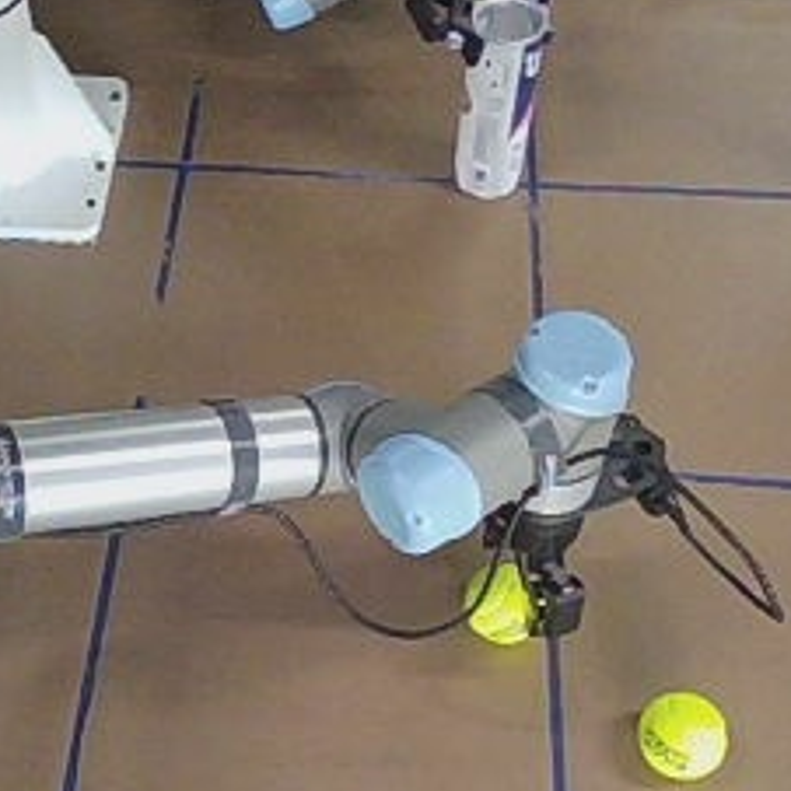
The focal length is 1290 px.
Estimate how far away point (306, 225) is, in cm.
143.3
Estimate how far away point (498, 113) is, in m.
1.348
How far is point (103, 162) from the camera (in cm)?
145.5
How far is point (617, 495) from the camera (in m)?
0.973
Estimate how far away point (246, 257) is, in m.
1.402
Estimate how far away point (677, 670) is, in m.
1.117
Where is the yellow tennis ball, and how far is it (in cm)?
(684, 733), 101.9 cm
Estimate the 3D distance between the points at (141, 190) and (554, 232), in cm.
46.5
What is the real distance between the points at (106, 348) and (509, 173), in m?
0.481
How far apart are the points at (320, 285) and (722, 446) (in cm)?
44.6
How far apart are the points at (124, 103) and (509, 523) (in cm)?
82.3
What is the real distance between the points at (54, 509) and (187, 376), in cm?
49.2
